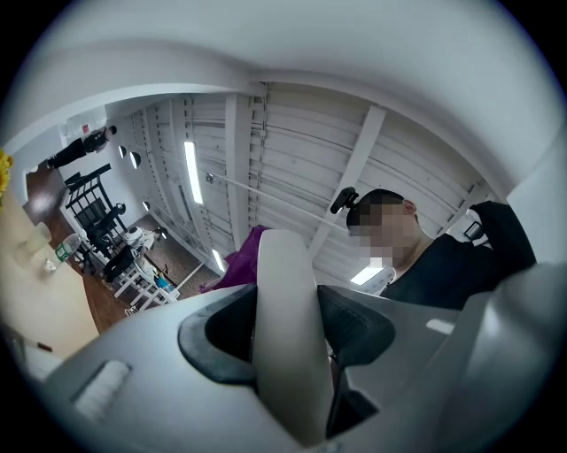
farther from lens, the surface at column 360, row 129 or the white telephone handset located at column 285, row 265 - The surface at column 360, row 129
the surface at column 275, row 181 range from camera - 2.16 metres
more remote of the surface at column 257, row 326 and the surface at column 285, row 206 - The surface at column 285, row 206
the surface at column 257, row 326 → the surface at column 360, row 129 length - 1.88 metres
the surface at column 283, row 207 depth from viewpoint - 2.38 metres
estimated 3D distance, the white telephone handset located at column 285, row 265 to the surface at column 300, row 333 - 0.05 metres
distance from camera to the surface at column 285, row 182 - 2.10 metres
